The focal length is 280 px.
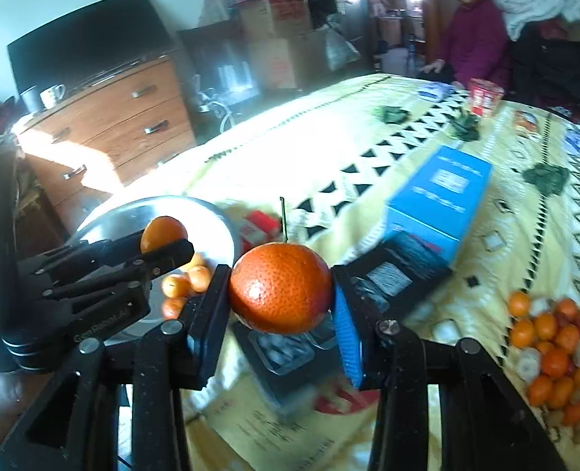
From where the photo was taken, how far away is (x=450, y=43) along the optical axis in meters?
1.135

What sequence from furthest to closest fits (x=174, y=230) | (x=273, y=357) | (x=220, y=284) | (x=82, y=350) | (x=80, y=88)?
1. (x=80, y=88)
2. (x=174, y=230)
3. (x=273, y=357)
4. (x=220, y=284)
5. (x=82, y=350)

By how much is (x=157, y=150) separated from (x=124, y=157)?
165mm

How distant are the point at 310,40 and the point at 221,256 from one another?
5.544ft

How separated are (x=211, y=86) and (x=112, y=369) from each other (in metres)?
1.718

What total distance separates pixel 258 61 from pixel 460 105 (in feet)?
4.129

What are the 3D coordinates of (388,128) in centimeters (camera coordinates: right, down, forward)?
(27.5, -29.0, 70.1)

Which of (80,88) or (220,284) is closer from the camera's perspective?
(220,284)

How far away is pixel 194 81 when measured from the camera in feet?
4.322

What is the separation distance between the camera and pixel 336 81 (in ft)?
5.925

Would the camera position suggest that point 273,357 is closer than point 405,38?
Yes

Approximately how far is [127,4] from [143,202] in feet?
4.585

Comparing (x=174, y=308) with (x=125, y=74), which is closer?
(x=174, y=308)

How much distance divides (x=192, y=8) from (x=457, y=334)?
194.2cm

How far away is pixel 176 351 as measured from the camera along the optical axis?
0.241 feet

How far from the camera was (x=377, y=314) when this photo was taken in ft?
0.294

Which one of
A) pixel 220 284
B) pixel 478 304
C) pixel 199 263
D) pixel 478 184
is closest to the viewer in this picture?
pixel 220 284

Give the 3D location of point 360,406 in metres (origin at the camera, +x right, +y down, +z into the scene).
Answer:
(0.069, 0.166, 0.229)

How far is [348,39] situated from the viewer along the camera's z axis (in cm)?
182.9

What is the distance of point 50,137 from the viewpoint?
77.1cm

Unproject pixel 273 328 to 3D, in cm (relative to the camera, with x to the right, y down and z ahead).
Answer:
(-0.6, 3.6, 10.4)

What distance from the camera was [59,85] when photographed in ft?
2.522

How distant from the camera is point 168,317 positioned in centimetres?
32.5
